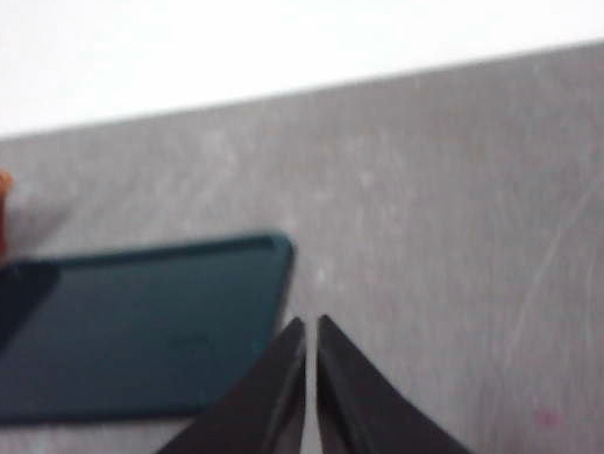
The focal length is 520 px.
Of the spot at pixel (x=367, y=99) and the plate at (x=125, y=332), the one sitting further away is the spot at pixel (x=367, y=99).
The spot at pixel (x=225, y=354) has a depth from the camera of 31.7 cm.
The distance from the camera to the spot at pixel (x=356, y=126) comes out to 57.4 cm.
